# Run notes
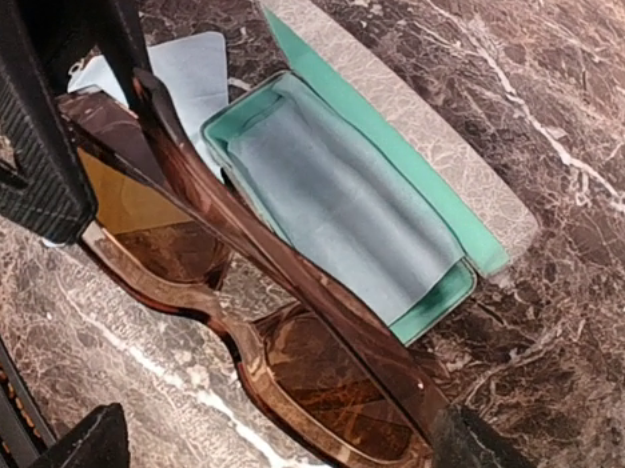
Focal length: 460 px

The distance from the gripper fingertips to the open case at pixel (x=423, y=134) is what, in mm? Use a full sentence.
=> The open case at pixel (x=423, y=134) lies roughly 113 millimetres from the fingertips.
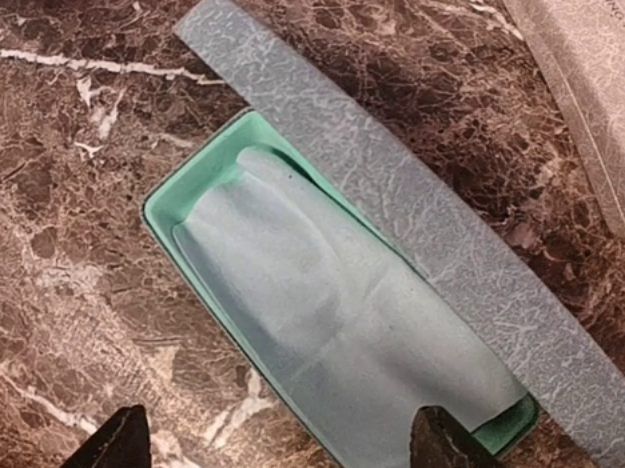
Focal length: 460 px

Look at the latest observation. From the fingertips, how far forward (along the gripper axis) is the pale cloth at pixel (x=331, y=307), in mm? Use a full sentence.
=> The forward distance from the fingertips along the tool axis to the pale cloth at pixel (x=331, y=307) is 66 millimetres.
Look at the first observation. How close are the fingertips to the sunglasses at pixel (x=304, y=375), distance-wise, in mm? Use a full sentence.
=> The separation between the fingertips and the sunglasses at pixel (x=304, y=375) measures 20 millimetres.
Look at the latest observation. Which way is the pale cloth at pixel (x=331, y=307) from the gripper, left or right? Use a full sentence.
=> The pale cloth at pixel (x=331, y=307) is positioned to the gripper's right.
